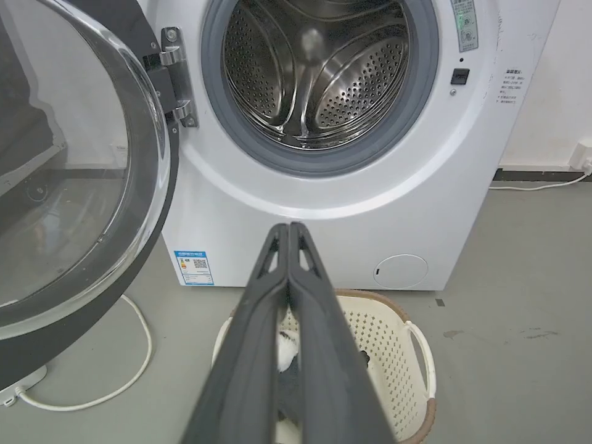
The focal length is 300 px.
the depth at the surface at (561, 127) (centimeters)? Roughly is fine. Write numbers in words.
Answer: Ninety-seven centimetres
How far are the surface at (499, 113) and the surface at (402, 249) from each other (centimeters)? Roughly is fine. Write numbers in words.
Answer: Twenty-nine centimetres
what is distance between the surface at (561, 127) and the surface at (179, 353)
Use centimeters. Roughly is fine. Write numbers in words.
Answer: One hundred thirty-two centimetres
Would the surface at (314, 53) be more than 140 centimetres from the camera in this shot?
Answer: No
